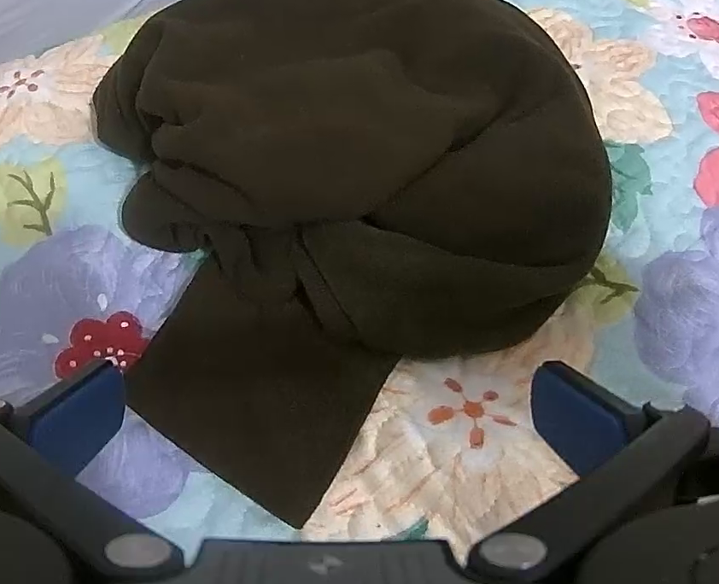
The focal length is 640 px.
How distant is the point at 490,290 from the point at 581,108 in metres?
0.111

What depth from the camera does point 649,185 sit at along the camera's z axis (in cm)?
33.4

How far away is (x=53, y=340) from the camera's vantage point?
28.1cm

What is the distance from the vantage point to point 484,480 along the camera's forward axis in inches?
9.33

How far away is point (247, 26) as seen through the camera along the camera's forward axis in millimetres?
318

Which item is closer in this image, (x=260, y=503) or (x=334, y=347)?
(x=260, y=503)

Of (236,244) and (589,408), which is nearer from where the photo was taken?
(589,408)

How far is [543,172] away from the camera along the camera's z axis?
0.279 metres

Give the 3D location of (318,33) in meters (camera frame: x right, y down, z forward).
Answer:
(-0.021, -0.139, 0.324)

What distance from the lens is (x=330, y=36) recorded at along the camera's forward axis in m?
0.324

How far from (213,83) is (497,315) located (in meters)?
0.171

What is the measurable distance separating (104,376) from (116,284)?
0.601 ft

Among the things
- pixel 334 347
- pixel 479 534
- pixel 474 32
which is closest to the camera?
pixel 479 534

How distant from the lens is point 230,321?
11.05 inches

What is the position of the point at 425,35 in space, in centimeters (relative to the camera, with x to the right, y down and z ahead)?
(3.7, -13.6, 31.9)

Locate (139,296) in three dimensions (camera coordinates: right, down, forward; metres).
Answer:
(-0.107, 0.004, 0.299)

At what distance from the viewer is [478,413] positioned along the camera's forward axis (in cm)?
25.6

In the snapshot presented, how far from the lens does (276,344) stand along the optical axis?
274mm

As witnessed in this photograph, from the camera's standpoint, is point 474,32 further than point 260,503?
Yes

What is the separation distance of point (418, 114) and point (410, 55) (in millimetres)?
50

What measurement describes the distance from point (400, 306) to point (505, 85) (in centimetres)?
12.9

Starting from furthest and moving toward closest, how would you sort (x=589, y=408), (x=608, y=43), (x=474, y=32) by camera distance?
(x=608, y=43), (x=474, y=32), (x=589, y=408)

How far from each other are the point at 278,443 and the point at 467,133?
16.4cm
